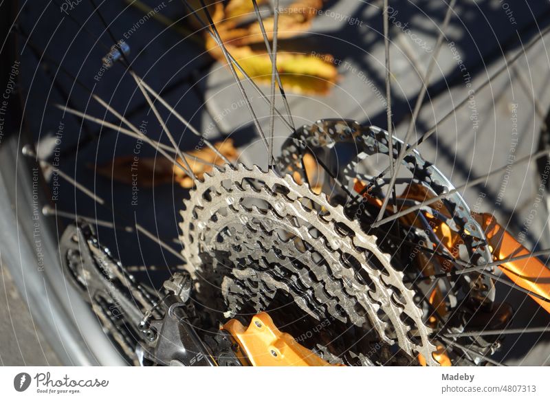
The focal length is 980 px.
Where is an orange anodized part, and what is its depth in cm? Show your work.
Position in the image: (270, 344)
Edge pixels: (223, 325), (332, 365)
Span in the image = sqrt((332 - 223)^2 + (365 - 325)^2) = 116 px
Physical span ≈ 7.0 cm
Distance from the camera = focal length * physical span / span in the image = 980 * 7.0 / 116 = 59.1 cm
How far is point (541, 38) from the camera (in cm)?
86.9
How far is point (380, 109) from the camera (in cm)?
88.3
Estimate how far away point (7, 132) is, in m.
0.64
